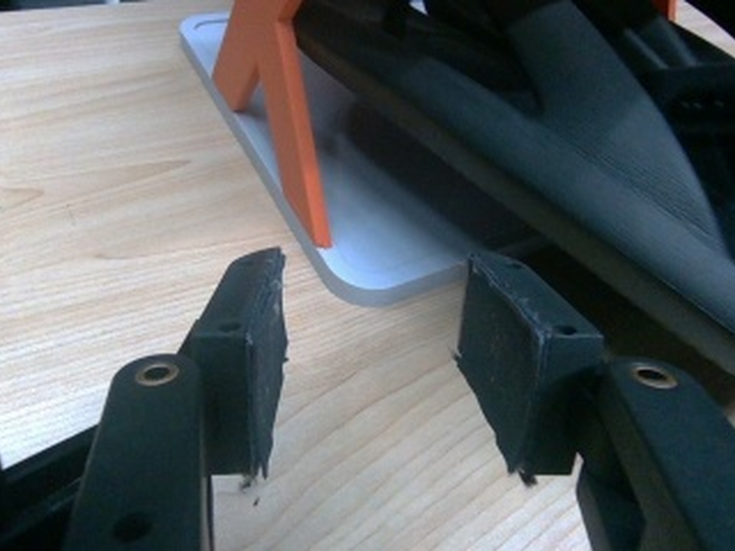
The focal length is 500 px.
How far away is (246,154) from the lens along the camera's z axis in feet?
0.878

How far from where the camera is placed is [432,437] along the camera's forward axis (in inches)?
7.25

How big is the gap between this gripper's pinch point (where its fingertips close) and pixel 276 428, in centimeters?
8.4

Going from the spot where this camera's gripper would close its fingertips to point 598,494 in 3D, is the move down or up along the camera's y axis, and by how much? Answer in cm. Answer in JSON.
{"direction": "down", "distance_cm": 2.3}

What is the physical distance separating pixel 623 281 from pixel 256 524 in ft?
0.444

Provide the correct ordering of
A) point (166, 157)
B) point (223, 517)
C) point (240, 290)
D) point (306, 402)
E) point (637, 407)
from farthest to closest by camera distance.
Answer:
point (166, 157) > point (306, 402) > point (223, 517) > point (240, 290) > point (637, 407)

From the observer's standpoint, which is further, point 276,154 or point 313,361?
point 276,154

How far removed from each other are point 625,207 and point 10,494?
153mm

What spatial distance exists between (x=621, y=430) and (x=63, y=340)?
0.622ft

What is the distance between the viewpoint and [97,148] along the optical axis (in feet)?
0.833

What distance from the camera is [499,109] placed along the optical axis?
15.8 centimetres

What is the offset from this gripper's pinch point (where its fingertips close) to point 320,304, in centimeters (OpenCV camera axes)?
(-2.1, 0.5, 10.0)

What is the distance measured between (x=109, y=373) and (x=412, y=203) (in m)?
0.158

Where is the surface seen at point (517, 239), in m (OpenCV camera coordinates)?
(0.073, -0.017, 0.250)

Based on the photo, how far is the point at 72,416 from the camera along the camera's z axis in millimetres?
166

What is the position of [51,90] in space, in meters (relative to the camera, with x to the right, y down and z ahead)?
(-0.187, -0.109, 0.279)

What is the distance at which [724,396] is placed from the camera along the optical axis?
0.221 metres

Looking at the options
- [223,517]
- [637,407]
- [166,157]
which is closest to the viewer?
[637,407]

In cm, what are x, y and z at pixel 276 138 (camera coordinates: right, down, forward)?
(-4.2, -6.3, 22.5)

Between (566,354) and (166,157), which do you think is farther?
(166,157)

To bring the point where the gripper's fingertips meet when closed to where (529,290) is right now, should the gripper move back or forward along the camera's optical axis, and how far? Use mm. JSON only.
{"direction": "back", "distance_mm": 26}

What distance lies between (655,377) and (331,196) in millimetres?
191

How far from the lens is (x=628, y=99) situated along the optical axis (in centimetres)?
15.4

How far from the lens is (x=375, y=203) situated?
0.249 metres

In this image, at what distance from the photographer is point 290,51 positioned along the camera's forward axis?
19.6 cm

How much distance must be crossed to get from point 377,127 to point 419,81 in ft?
0.415

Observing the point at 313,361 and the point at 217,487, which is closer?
the point at 217,487
